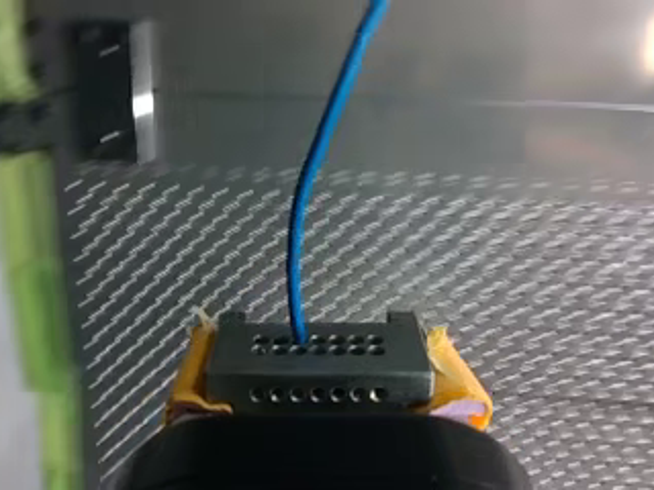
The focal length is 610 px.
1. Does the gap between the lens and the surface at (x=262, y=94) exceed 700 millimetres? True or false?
false
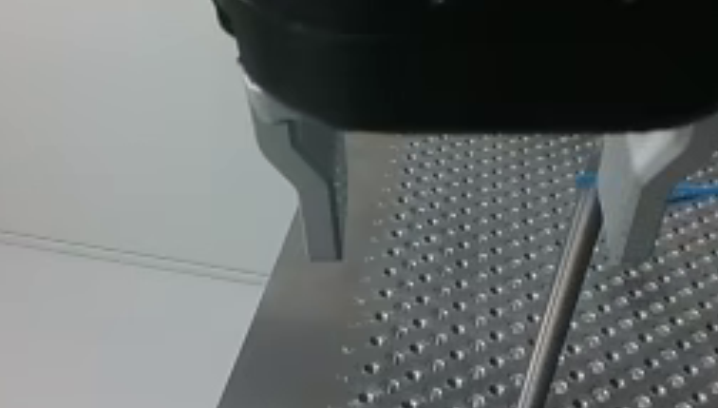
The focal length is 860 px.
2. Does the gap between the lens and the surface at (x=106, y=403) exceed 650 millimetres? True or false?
true
